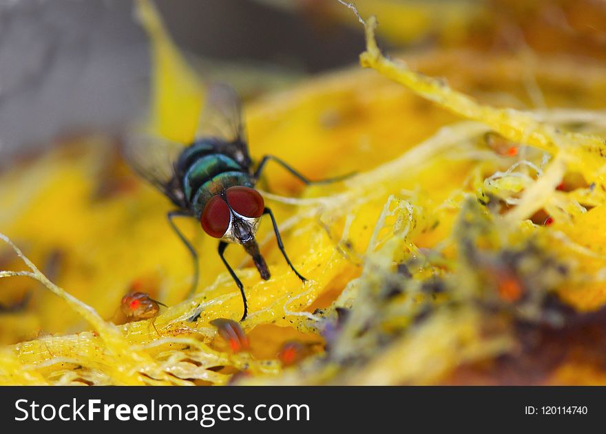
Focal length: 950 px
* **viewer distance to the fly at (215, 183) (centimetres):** 5
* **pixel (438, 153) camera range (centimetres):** 5
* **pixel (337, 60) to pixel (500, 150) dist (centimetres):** 2
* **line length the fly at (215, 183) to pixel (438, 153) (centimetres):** 1
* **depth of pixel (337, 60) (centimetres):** 6
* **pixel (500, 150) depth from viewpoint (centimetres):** 5
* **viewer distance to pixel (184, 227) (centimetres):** 5
